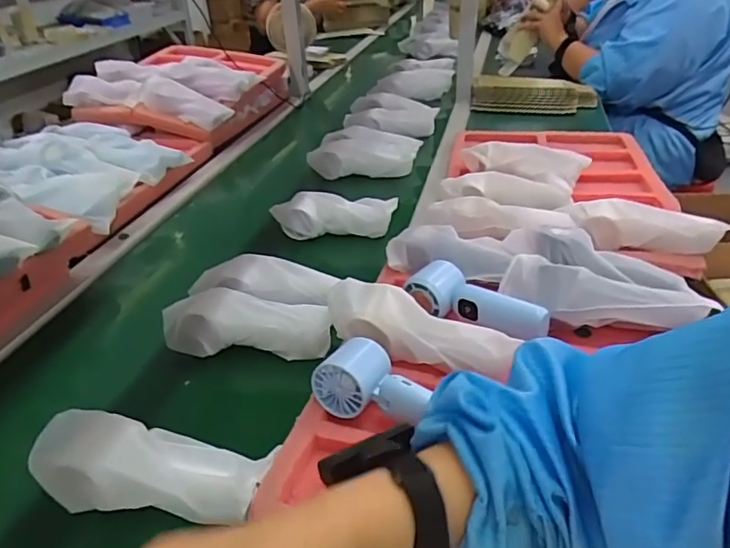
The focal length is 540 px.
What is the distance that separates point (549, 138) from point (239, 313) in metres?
0.744

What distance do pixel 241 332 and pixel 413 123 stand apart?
704 millimetres

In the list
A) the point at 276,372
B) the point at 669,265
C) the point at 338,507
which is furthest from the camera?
the point at 669,265

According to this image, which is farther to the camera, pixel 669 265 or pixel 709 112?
pixel 709 112

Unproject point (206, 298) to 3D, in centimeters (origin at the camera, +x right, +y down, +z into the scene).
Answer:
(-17.7, 2.8, 60.1)

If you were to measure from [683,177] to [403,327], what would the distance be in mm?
1238

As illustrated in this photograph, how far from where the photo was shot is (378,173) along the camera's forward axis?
974 millimetres

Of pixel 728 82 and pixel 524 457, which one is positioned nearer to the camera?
pixel 524 457

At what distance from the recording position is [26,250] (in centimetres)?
60.5

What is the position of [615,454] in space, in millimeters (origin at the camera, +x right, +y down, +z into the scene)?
(135, 97, 293)

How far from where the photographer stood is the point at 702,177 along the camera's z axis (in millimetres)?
1412

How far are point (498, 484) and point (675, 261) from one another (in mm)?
492

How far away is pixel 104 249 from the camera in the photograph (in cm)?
79.3

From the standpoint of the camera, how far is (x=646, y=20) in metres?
1.246

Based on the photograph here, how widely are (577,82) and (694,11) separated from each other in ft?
0.911

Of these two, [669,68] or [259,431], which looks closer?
[259,431]

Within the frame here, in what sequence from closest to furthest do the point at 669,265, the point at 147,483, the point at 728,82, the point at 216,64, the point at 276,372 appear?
the point at 147,483 < the point at 276,372 < the point at 669,265 < the point at 216,64 < the point at 728,82

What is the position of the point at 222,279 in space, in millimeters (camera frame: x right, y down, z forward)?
(-169, 7, 637)

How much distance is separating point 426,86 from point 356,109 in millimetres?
273

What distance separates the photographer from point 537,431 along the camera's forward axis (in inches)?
13.62

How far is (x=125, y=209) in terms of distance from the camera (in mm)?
854

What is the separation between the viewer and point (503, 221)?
724 millimetres

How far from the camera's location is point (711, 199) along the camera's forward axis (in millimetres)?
1342
